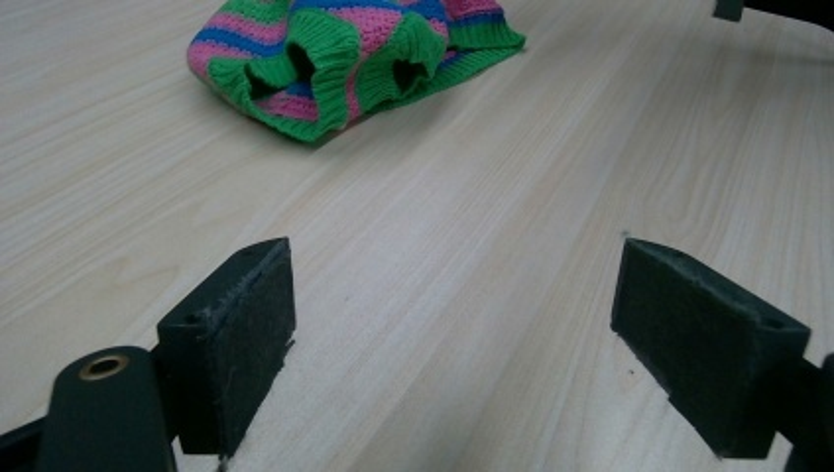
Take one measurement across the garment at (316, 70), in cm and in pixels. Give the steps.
True size ≈ 16.9 cm
Edges: (193, 70), (478, 70)
Size in the image = 478 - 193 = 285 px
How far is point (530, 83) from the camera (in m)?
0.274
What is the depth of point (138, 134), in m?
0.227
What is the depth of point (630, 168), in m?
0.225
